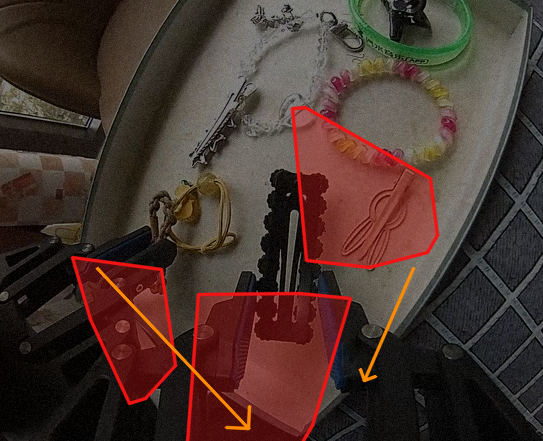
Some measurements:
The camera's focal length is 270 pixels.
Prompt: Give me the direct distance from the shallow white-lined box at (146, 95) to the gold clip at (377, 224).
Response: 17.3 cm.

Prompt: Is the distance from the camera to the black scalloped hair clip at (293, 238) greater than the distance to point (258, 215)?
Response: No.

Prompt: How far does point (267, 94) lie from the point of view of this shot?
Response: 15.0 cm.

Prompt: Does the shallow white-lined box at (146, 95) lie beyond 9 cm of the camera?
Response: Yes.

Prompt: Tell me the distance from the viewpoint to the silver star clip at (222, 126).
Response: 15.7 cm.

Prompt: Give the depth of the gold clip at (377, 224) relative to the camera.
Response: 13.4 cm.

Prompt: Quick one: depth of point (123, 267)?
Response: 13.1 cm.

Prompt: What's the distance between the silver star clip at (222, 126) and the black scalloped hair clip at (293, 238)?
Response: 8.4 cm.

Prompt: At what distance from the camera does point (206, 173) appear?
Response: 16.2 cm.

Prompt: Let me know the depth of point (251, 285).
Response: 10.9 cm.

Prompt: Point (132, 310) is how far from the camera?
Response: 11.4 cm.

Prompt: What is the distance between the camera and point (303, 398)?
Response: 15.6 cm.

